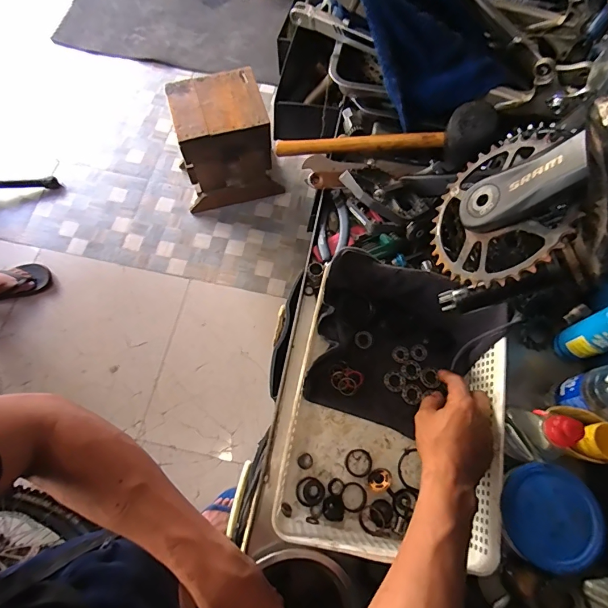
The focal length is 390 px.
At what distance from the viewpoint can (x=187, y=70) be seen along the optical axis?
5.785 feet

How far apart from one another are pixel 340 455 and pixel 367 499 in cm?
6.1

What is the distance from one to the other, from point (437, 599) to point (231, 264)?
1.333m

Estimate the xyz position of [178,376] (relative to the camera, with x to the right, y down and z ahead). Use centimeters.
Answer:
(-44.3, 25.5, 137.7)

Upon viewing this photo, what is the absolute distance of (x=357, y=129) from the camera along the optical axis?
0.665 metres

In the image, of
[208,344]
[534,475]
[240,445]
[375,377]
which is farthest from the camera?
[208,344]

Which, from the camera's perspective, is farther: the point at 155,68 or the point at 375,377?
the point at 155,68

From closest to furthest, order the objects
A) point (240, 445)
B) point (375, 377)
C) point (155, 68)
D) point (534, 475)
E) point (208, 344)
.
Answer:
point (534, 475)
point (375, 377)
point (240, 445)
point (208, 344)
point (155, 68)

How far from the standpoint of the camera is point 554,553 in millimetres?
407

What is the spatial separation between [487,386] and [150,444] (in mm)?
1147

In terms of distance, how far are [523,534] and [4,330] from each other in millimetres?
1632

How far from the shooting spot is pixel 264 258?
60.55 inches

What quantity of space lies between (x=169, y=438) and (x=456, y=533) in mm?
1139

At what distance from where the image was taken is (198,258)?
1.526 metres

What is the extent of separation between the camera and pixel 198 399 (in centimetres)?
134.6

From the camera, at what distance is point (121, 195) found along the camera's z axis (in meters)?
1.597

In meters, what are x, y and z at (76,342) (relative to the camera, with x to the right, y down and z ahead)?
(-0.808, 0.136, 1.387)

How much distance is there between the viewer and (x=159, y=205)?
158.2 cm

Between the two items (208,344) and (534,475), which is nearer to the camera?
(534,475)

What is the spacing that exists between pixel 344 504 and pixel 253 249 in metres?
1.196

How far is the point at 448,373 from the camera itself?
0.510m

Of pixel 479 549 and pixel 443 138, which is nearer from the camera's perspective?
pixel 479 549

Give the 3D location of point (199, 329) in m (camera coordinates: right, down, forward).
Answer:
(-0.385, 0.095, 1.442)
